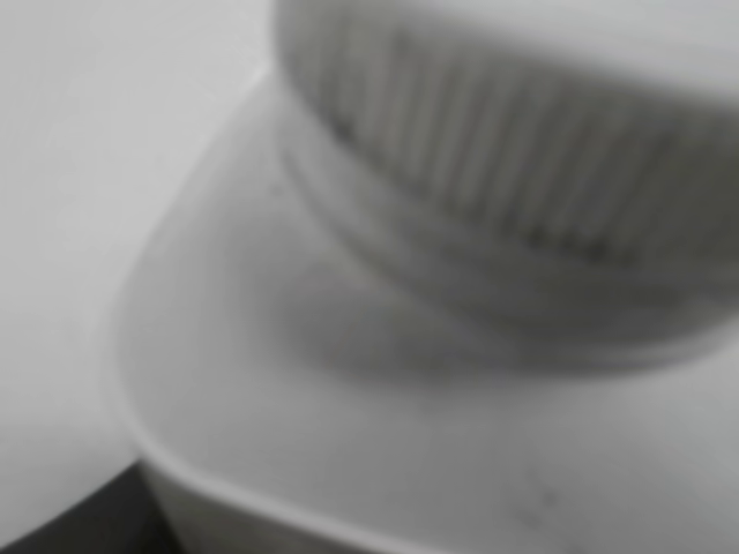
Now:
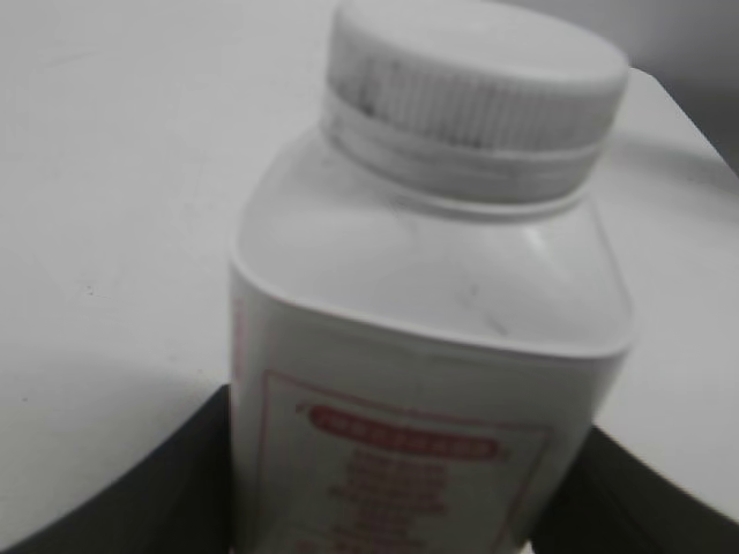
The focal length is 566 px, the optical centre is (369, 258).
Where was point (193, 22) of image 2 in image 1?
[197, 17]
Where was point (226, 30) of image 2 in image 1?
[231, 24]
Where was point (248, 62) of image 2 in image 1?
[250, 64]
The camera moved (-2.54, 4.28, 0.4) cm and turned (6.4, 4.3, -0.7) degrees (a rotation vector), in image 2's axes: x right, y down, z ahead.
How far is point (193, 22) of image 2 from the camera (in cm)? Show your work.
Same point in image 1: (197, 17)
Lens distortion: small
With the camera's turn undone = (197, 17) rotated by (-6.4, -4.3, 0.7) degrees = (160, 81)
Disparity in y = 81 - 22 = 59 px
Pixels from centre = 81 - 258 = -177 px
Depth = (focal length × move down - pixels from centre × move ahead) / disparity = (566 × 4.28 - (-177) × 0.4) / 59 = (2422.48 - (-70.8)) / 59 = 2493.28 / 59 = 42.3 cm
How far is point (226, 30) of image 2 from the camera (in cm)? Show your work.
Same point in image 1: (231, 24)
Lens distortion: small
With the camera's turn undone = (231, 24) rotated by (-6.4, -4.3, 0.7) degrees = (194, 89)
Disparity in y = 89 - 30 = 59 px
Pixels from centre = 89 - 258 = -169 px
Depth = (focal length × move down - pixels from centre × move ahead) / disparity = (566 × 4.28 - (-169) × 0.4) / 59 = (2422.48 - (-67.6)) / 59 = 2490.08 / 59 = 42.2 cm
